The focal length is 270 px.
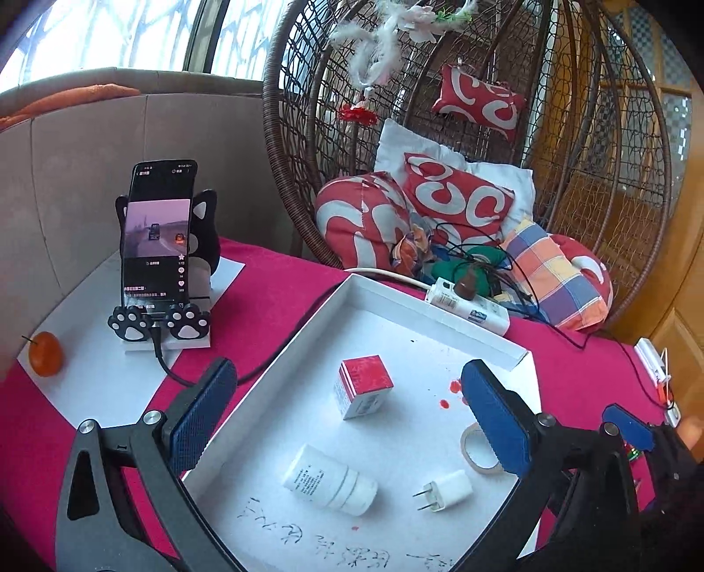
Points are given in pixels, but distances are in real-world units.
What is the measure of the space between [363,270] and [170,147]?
0.382 metres

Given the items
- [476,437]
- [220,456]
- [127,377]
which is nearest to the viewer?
[220,456]

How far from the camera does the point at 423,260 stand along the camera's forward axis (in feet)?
1.758

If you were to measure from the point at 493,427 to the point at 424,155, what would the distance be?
2.573ft

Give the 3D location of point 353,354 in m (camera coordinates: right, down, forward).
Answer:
(0.005, 0.068, 0.271)

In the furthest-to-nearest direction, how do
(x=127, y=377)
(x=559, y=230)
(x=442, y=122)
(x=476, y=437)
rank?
(x=442, y=122) → (x=559, y=230) → (x=476, y=437) → (x=127, y=377)

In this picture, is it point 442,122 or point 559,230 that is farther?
point 442,122

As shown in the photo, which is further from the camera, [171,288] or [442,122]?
[442,122]

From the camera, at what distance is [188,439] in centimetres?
6.3

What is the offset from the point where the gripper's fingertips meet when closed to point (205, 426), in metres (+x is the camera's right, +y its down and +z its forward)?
(-0.049, 0.013, -0.055)

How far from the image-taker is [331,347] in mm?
272

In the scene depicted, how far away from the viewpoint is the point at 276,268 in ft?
1.179

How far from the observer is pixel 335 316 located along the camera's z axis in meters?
0.302

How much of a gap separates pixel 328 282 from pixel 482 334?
0.208 m

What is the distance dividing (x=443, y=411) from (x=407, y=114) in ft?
2.859

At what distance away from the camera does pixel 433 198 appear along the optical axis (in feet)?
2.265

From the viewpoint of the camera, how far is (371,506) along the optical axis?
0.151 meters

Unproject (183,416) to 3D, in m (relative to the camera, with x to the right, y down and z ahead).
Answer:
(-0.051, 0.040, 0.065)

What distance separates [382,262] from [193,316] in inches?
10.93

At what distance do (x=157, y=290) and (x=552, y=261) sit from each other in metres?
0.713

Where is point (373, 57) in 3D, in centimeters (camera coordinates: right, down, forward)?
(4.9, -44.1, 37.8)

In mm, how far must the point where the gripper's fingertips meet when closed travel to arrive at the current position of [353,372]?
71

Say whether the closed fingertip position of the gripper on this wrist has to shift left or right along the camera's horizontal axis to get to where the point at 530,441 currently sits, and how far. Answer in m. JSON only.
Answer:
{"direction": "right", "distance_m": 0.053}

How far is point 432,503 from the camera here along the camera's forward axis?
5.94 inches

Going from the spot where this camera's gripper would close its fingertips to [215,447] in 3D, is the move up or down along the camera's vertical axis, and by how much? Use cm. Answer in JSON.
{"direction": "down", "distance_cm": 6.9}

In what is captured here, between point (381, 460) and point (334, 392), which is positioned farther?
point (334, 392)

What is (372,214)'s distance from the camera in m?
0.406
